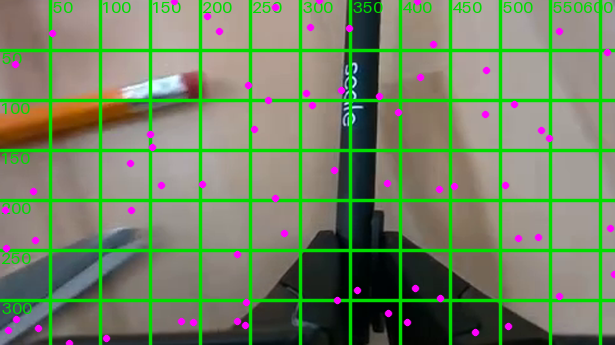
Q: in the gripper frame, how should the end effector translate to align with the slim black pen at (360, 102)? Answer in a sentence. The horizontal and vertical correction to target the slim black pen at (360, 102) is 0.3 cm to the left and 3.9 cm up.
